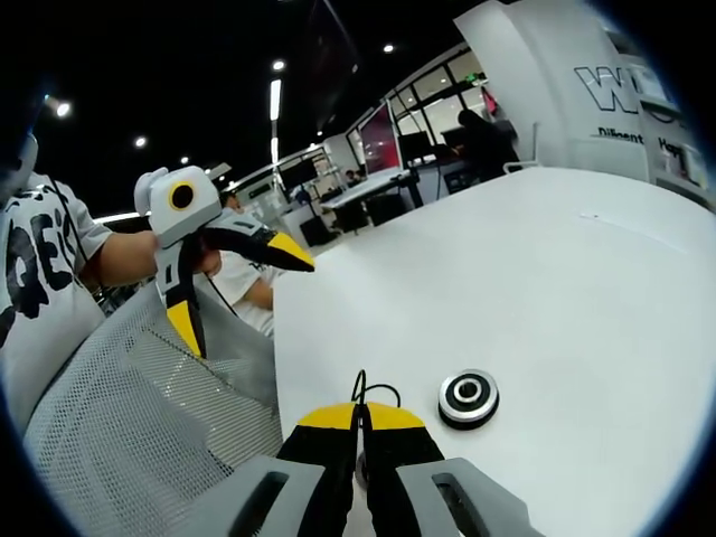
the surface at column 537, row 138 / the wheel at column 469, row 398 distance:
209.9 cm
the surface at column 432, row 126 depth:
295.3 cm
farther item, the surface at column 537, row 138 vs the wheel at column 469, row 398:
The surface at column 537, row 138
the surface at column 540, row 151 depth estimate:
121.6 cm
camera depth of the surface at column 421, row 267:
34.8 cm
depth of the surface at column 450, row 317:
23.3 cm
